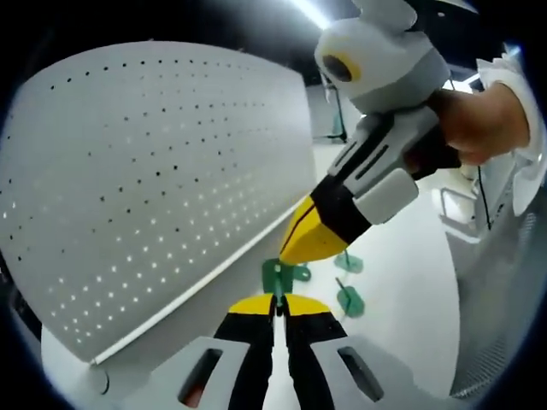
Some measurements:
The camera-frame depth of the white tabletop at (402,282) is 19 cm.
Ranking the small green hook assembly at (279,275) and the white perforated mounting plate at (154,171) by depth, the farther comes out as the white perforated mounting plate.
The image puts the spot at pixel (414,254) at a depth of 22 cm.
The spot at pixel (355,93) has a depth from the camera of 9 cm.
